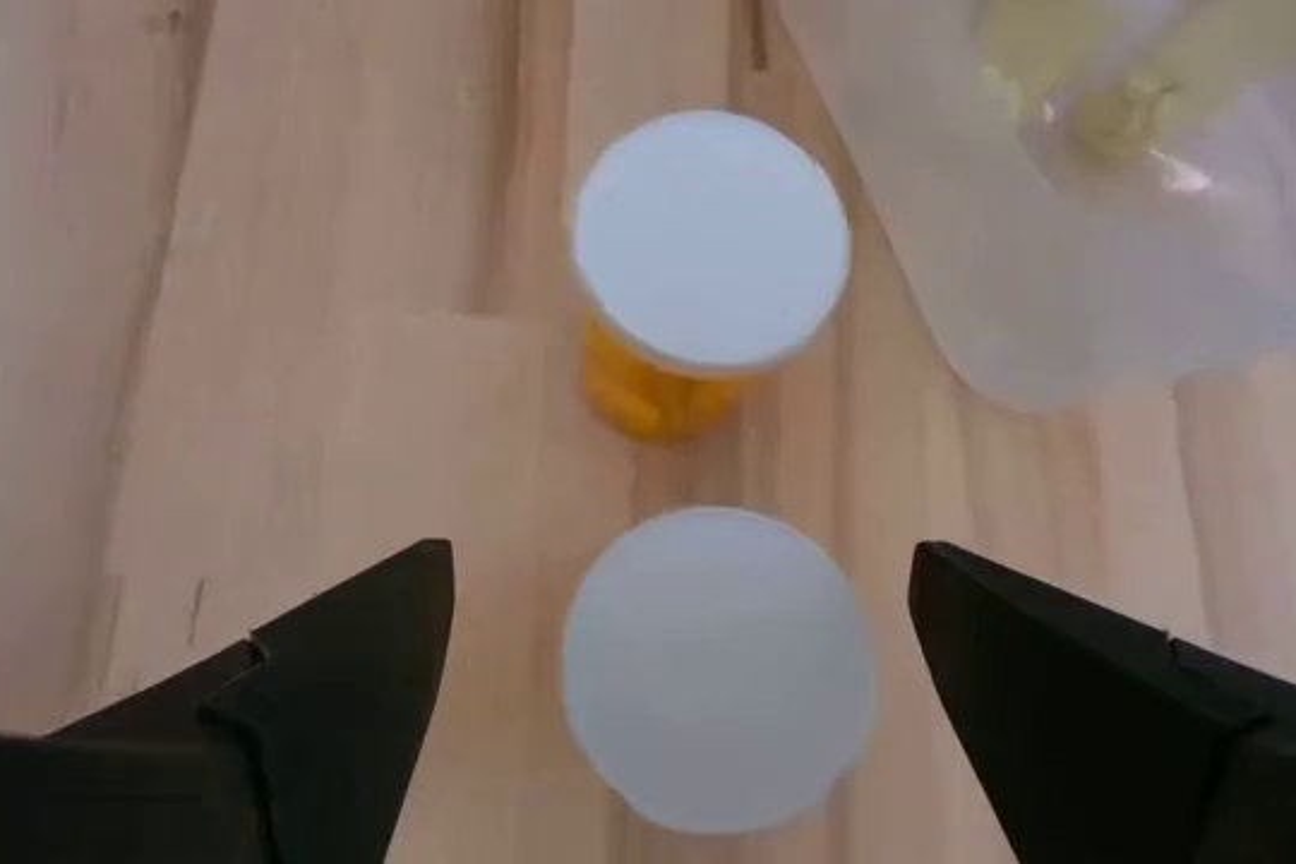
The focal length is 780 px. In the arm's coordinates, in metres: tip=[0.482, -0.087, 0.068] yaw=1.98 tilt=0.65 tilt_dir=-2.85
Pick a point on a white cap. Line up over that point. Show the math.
White cap: pixel (716, 661)
Where the gripper would land: (691, 569)
Offset right in the picture ≈ 0.003 m
Offset up in the picture ≈ -0.012 m
Picture right, in the arm's axes = (cos(yaw), sin(yaw)) = (cos(1.98), sin(1.98)) = (-0.398, 0.917)
Picture up, in the arm's axes = (-sin(yaw), cos(yaw)) = (-0.917, -0.398)
Move = offset right * picture right + offset up * picture up = 0.003 * (-0.398, 0.917) + (-0.012) * (-0.917, -0.398) = (0.010, 0.008) m
Target = tip + move = (0.482, -0.087) + (0.010, 0.008) = (0.492, -0.079) m
Length of the move = sqrt(0.010^2 + 0.008^2) = 0.013 m
Lined up before the move (within 0.02 m)? 0.013 < 0.02, so yes
